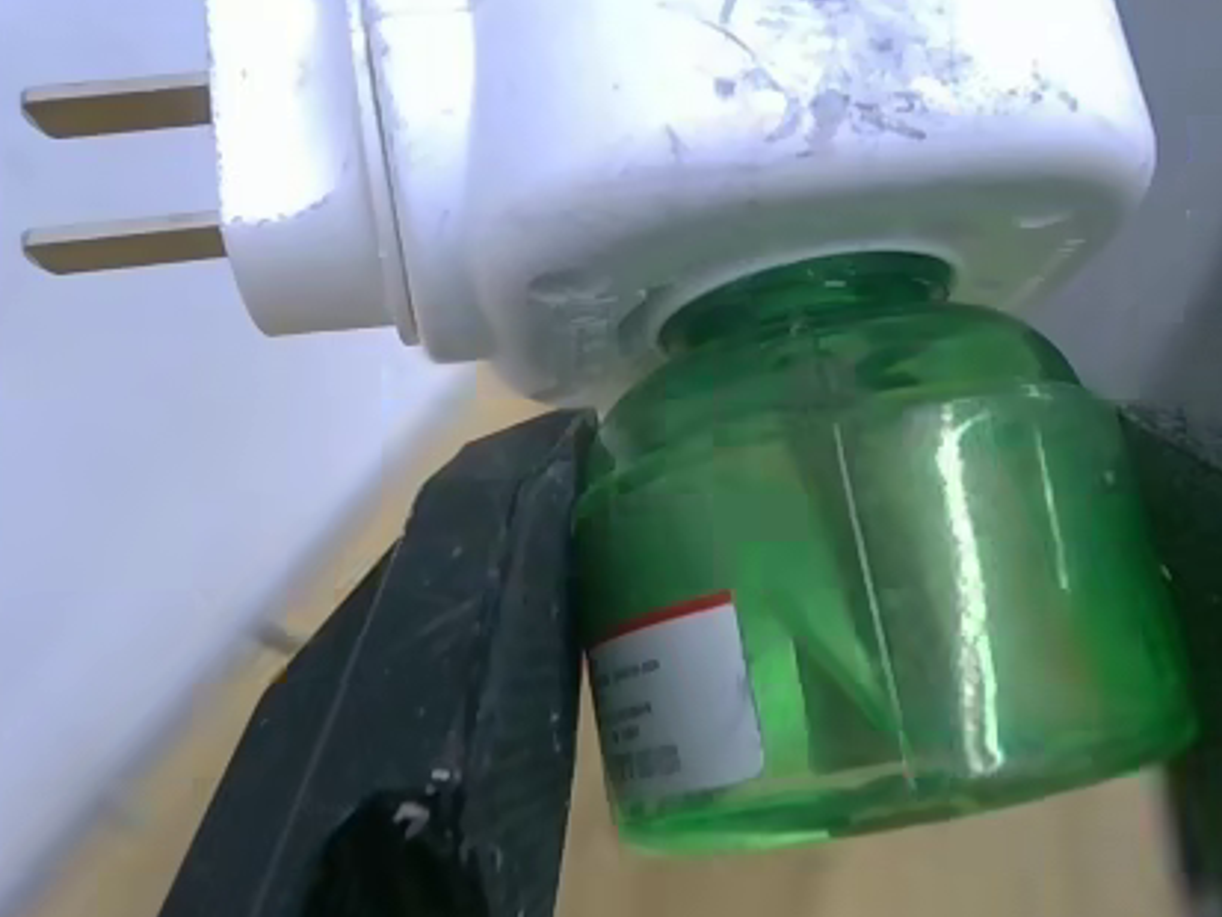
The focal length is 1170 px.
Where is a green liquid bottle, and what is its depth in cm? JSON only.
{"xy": [865, 601], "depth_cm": 7.4}
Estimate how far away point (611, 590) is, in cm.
7.9
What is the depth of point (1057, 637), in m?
0.075
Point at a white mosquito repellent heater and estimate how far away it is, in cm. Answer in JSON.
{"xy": [761, 28], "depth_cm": 7.8}
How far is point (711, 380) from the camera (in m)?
0.082
